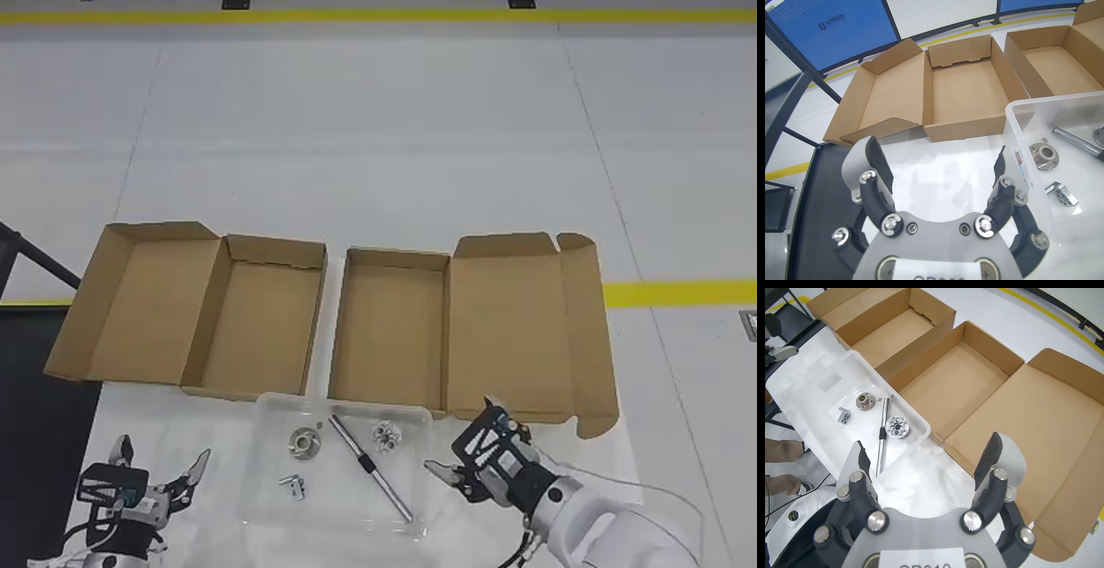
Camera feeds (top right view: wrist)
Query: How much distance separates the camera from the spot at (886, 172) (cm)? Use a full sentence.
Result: The distance from the camera to the spot at (886, 172) is 10.8 centimeters.
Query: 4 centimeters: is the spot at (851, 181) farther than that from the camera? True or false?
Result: true
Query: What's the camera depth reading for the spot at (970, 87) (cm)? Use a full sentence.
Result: The range from the camera to the spot at (970, 87) is 35.5 centimeters.
